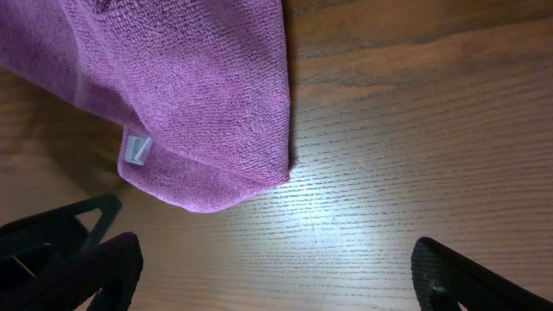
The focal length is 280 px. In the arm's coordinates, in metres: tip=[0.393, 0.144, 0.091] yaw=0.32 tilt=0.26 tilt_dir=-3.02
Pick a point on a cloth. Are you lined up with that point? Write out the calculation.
Cloth: pixel (169, 65)
Going straight down, the gripper lands at: (313, 152)
Error right in the image ~ -0.076 m
Error up in the image ~ 0.057 m
Image right, in the arm's axes = (cos(yaw), sin(yaw)) = (cos(0.32), sin(0.32)) = (0.949, 0.315)
Image up, in the arm's axes = (-sin(yaw), cos(yaw)) = (-0.315, 0.949)
Move = error right * image right + error up * image up = -0.076 * (0.949, 0.315) + 0.057 * (-0.315, 0.949) = (-0.090, 0.030) m
Goal = tip + move = (0.393, 0.144) + (-0.090, 0.030) = (0.303, 0.174) m
Length of the move = sqrt((-0.090)**2 + 0.030**2) = 0.095 m
Lined up (within 0.02 m)? 0.095 >= 0.02, so no
